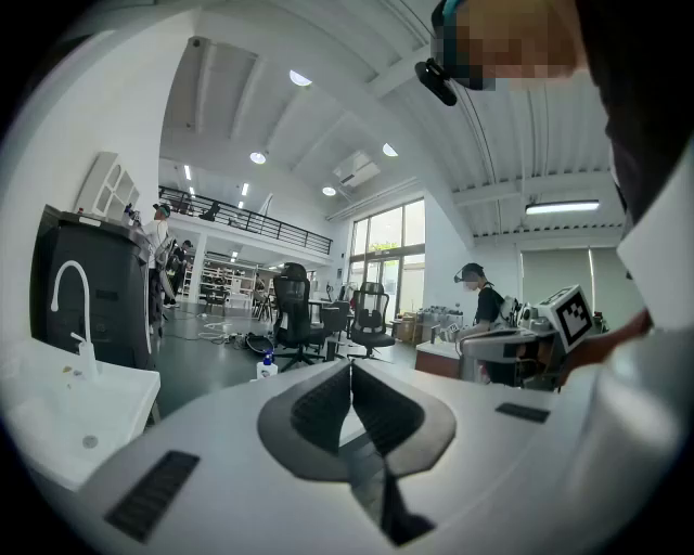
For point 497,235 versus point 354,192, the deeper object is point 354,192.
From where the picture was taken, point 233,339 is about 7 ft away.
Judging by eye, point 428,228 is 14 ft from the camera.
The depth of point 291,147 is 16 ft.
